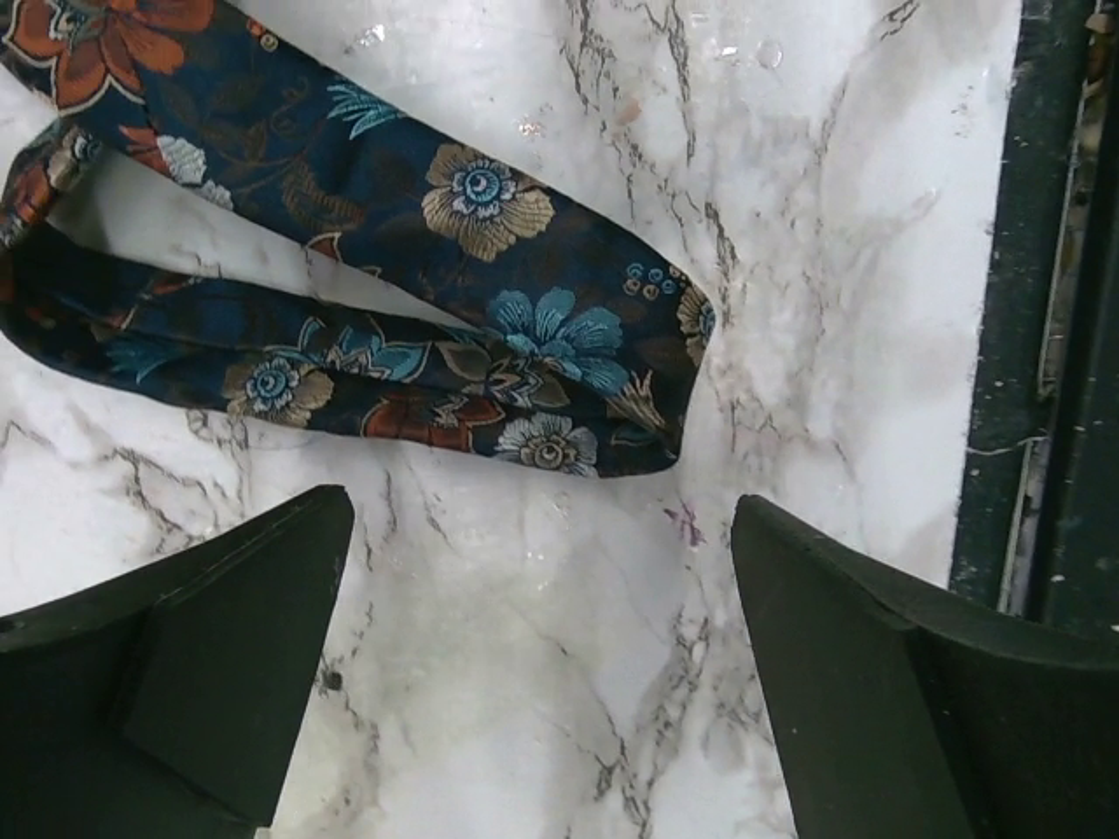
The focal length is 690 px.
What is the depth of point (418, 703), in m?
0.201
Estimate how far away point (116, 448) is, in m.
0.176
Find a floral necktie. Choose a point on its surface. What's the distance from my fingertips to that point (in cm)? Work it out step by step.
Where the fingertips would meet: at (534, 514), depth ≈ 14.9 cm
Floral necktie: at (591, 357), depth ≈ 13.5 cm
Forward = object depth - fingertip depth = 13.5 - 14.9 = -1.4 cm
Right of the fingertips ≈ 1.2 cm
Down from the fingertips ≈ -3.3 cm
Straight-line distance = √(forward² + right² + down²) = √((-1.4)² + 1.2² + (-3.3)²) = 3.8 cm
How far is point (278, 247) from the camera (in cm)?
16.3
